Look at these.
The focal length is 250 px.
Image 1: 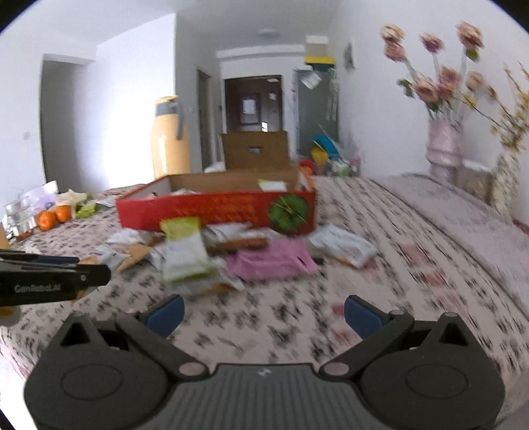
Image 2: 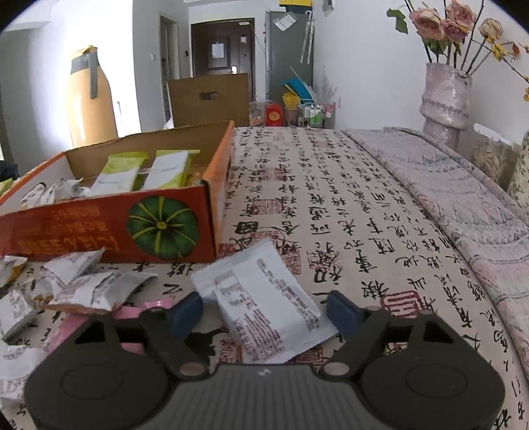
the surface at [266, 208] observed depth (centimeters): 26.5
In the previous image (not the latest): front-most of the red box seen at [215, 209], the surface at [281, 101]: red box seen at [215, 209]
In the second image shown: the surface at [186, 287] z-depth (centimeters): 17.4
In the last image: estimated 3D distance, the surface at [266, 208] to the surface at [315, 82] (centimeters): 273.6
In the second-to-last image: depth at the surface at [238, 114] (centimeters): 455.3
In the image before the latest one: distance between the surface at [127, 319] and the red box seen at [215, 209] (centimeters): 28.6
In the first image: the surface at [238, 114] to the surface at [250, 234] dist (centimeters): 499.7
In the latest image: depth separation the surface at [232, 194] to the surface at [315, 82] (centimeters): 202.8
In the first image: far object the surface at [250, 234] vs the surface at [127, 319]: surface at [250, 234]
